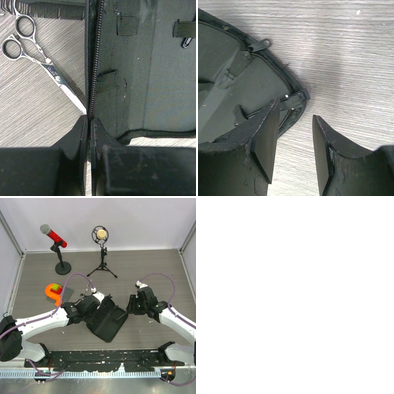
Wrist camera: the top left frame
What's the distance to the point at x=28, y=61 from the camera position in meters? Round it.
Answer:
0.21 m
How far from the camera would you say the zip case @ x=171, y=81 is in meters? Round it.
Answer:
0.21 m
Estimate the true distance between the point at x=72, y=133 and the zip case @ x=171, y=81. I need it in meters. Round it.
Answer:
0.15 m
